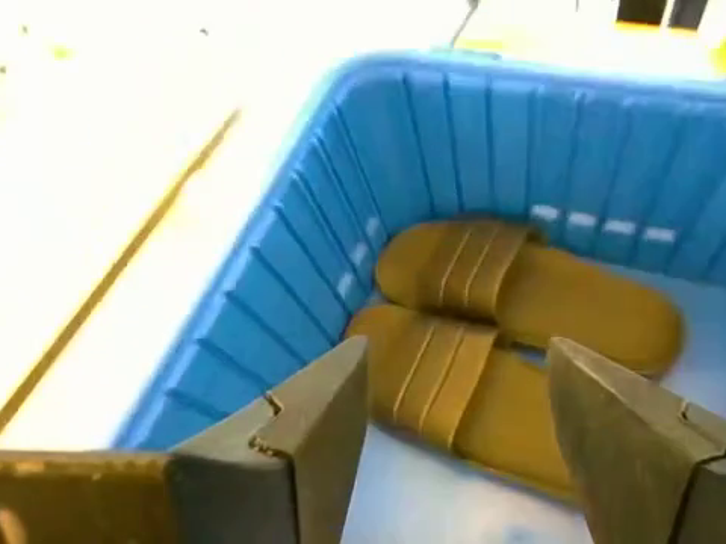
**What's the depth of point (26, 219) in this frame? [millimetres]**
Around 2043 millimetres.

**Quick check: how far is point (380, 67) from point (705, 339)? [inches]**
Around 12.8 inches.

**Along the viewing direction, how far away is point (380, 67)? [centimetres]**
Around 35.4 centimetres.

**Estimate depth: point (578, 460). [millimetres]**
Around 84 millimetres.

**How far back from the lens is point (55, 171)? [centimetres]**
Around 216.7 centimetres.

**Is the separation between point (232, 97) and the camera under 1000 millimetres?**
No.

